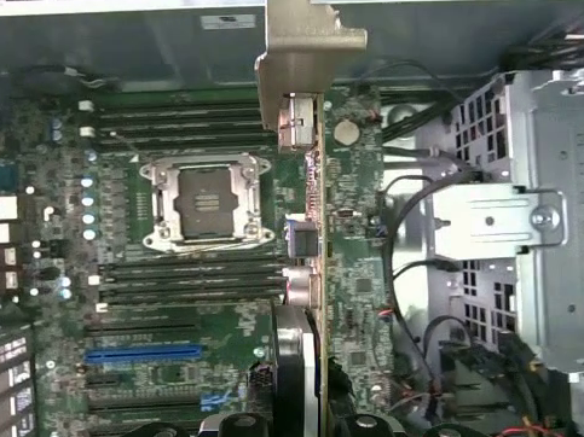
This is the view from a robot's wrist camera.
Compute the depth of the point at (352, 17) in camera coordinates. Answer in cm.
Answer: 26.4 centimeters
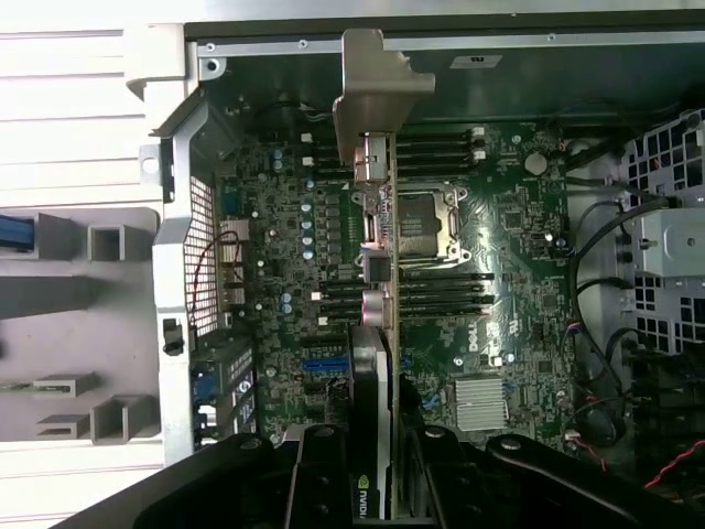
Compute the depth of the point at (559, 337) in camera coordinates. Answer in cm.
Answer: 38.7 centimeters
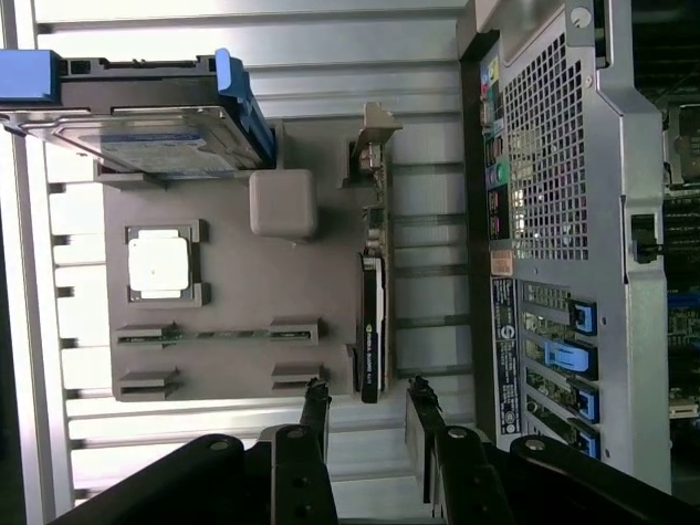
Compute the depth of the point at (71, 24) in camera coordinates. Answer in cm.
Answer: 33.0 centimeters
